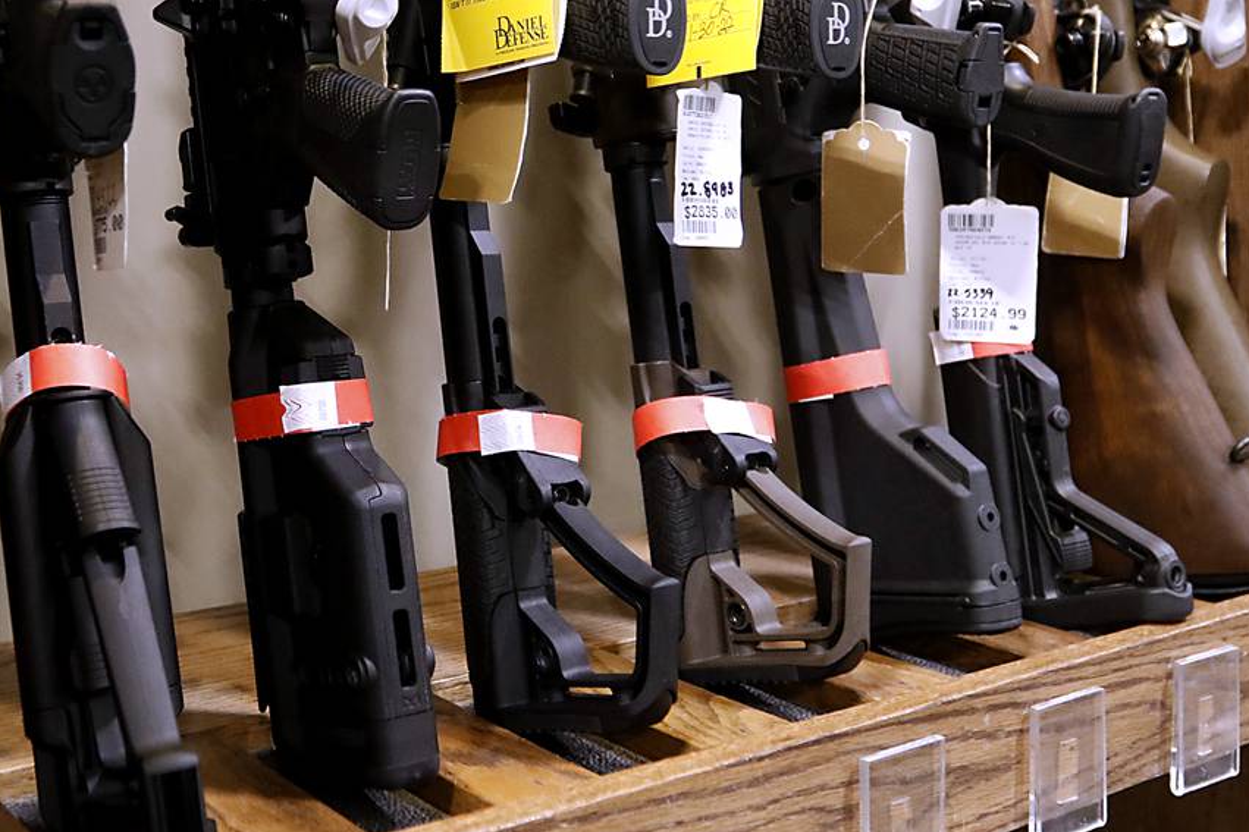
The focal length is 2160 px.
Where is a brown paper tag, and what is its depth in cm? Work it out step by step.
Position in the image: (865, 200)
Opposite edges: (863, 273), (865, 119)
Apparent size = √((865 − 863)² + (273 − 119)²) = 154 px
Real size ≈ 7.4 cm
Depth = focal length × real size / apparent size = 2160 × 7.4 / 154 = 103.8 cm
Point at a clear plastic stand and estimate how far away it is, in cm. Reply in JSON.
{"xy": [903, 823], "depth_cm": 90.6}
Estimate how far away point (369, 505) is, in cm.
86.0
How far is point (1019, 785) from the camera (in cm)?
95.1
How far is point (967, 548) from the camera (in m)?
1.01
